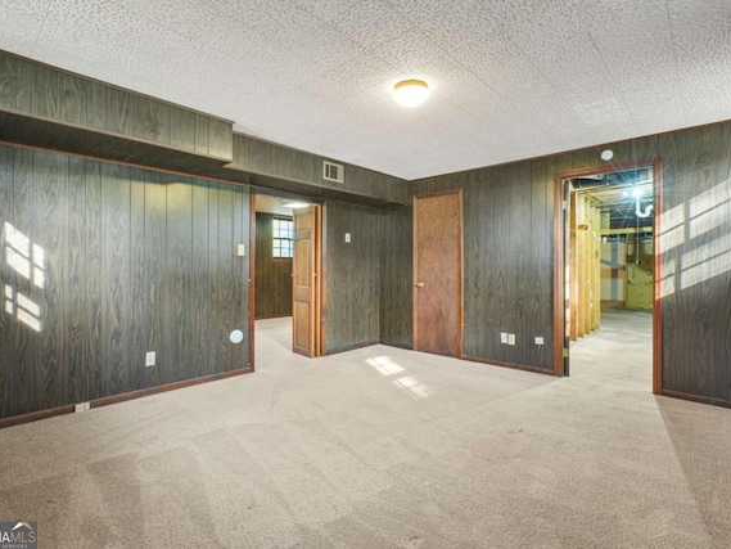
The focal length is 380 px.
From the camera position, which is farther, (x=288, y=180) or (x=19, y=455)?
(x=288, y=180)

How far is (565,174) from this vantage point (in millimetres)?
4085

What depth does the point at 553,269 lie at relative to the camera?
4.19 metres

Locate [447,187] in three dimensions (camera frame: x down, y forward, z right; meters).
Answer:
(-1.17, 5.11, 1.11)

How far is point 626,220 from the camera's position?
10.7m

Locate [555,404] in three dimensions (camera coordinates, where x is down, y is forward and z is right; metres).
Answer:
(1.11, 3.27, 1.63)

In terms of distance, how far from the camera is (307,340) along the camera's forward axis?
5.11 meters

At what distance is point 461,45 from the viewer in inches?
83.2

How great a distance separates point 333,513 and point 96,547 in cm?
98

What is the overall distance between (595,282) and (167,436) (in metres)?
7.58

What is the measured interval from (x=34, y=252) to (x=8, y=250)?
143mm

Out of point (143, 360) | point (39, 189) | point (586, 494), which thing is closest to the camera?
point (586, 494)

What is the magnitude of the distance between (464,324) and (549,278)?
1190 millimetres

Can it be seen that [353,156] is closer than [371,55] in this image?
No

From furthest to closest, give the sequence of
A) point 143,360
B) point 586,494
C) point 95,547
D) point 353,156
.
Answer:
1. point 353,156
2. point 143,360
3. point 586,494
4. point 95,547

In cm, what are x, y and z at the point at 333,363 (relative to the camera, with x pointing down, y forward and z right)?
(109, 468, -39)

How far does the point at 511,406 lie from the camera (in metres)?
3.19

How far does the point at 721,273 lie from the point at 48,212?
5.54 m

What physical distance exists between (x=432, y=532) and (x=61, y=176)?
356 cm

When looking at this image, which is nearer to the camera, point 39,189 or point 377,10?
point 377,10

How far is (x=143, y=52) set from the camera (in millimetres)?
2194

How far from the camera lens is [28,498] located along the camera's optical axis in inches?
74.7

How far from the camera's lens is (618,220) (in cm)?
1076
